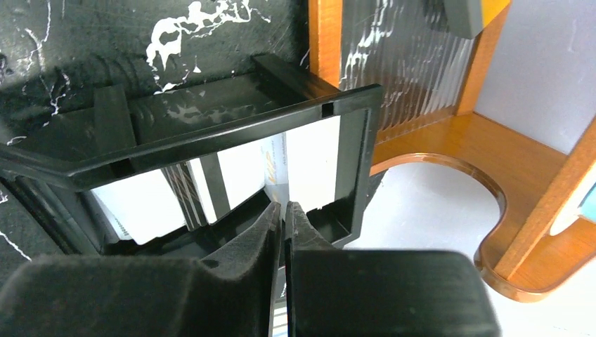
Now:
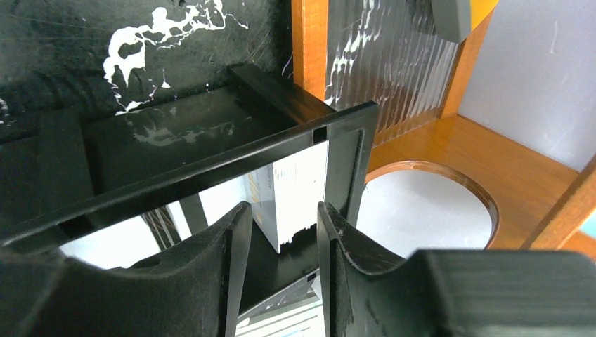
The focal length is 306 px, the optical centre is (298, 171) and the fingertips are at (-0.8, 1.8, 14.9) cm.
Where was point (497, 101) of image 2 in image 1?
[513, 99]
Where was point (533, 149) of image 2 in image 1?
[550, 146]
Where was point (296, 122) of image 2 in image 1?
[307, 98]
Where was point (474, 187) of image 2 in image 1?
[484, 178]
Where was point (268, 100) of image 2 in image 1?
[285, 82]
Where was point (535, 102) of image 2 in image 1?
[552, 99]
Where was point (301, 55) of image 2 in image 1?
[317, 45]
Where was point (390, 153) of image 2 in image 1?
[403, 146]
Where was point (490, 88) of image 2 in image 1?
[506, 86]
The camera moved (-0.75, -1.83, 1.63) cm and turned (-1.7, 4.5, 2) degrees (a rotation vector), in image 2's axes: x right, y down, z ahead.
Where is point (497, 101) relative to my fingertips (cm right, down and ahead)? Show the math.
Match in image 1: (513, 99)
Lens distortion: small
With the camera's turn undone = (513, 99) rotated by (1.7, -4.5, -2) degrees = (478, 86)
Parallax in x = 478 − 497 = -19 px
Pixels from centre = 478 − 298 = 180 px
Depth = (focal length × move right − pixels from centre × move ahead) ÷ parallax = (306 × (-0.75) − 180 × 1.63) ÷ (-19) = (-229.5 − 293.4) ÷ (-19) = -522.9 ÷ (-19) = 27.5 cm
Right of the camera ≈ 18.1 cm
Down from the camera ≈ -6.4 cm
Offset = (right, down, depth) − fingertips = (18.1, -6.4, 27.5) − (-0.8, 1.8, 14.9) = (18.9, -8.2, 12.6) cm
Would closing now pinch that exact spot? no
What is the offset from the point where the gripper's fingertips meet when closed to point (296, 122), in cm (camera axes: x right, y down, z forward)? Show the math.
Match in image 1: (307, 98)
Lens distortion: small
With the camera's turn undone = (307, 98) rotated by (1.7, -4.5, -2) degrees = (280, 88)
Parallax in y = 88 − 122 = -34 px
Pixels from centre = 88 − 171 = -83 px
Depth = (focal length × move down − pixels from centre × move ahead) ÷ parallax = (306 × (-1.83) − (-83) × 1.63) ÷ (-34) = (-559.98 − (-135.29)) ÷ (-34) = -424.69 ÷ (-34) = 12.5 cm
Right of the camera = (x − centre x) × depth ÷ focal length = (296 − 298) × 12.5 ÷ 306 = -0.1 cm
Down from the camera = (y − centre y) × depth ÷ focal length = (122 − 171) × 12.5 ÷ 306 = -2.0 cm
Offset = (right, down, depth) − fingertips = (-0.1, -2.0, 12.5) − (-0.8, 1.8, 14.9) = (0.7, -3.8, -2.4) cm
Would closing now pinch that exact spot? no
